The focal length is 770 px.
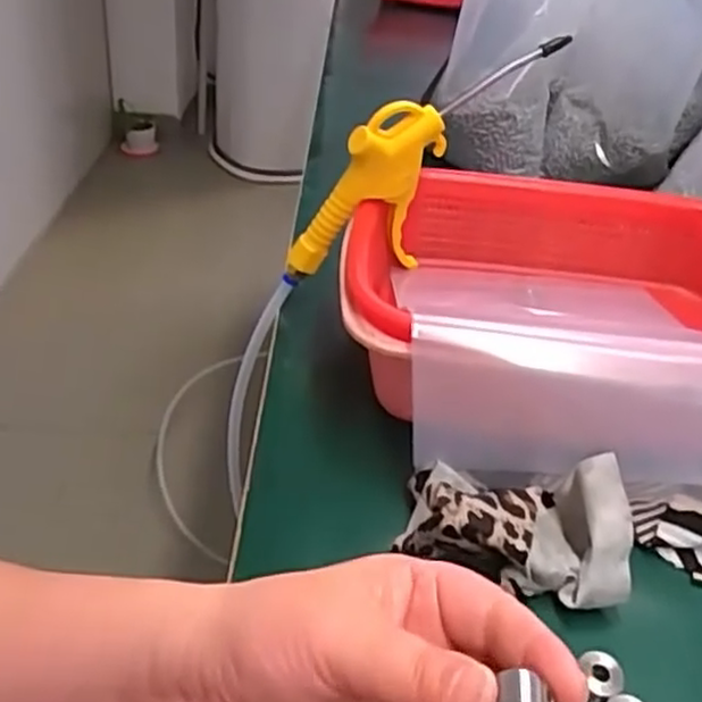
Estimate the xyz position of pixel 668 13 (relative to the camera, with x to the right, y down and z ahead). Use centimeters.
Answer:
(33.8, -35.9, 75.7)

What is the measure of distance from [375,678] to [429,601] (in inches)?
1.51

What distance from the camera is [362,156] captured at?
0.480 metres

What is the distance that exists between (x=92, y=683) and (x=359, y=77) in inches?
33.21

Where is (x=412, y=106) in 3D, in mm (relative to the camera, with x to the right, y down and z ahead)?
(40, -157, 476)

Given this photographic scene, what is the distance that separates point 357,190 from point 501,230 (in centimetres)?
13.2

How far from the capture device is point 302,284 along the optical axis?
53.9 cm

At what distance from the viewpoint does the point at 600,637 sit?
355 millimetres

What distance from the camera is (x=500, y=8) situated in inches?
27.33

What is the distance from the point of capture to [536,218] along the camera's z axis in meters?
0.561

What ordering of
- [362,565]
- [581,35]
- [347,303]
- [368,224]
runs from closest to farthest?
[362,565], [347,303], [368,224], [581,35]

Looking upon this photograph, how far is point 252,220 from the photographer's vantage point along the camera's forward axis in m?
2.200

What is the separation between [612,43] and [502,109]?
167 mm

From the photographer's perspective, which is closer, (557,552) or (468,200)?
(557,552)

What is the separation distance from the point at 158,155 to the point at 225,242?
0.749m

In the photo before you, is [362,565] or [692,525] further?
[692,525]

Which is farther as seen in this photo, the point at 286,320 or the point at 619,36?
the point at 619,36

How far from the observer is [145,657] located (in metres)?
0.283

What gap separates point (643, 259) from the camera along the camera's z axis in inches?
22.10

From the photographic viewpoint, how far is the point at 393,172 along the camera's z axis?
1.611 ft

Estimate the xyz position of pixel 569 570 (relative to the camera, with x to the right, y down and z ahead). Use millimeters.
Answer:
(103, 101, 369)

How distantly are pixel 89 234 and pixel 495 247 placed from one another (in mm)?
1669

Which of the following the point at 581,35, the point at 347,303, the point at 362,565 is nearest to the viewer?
the point at 362,565
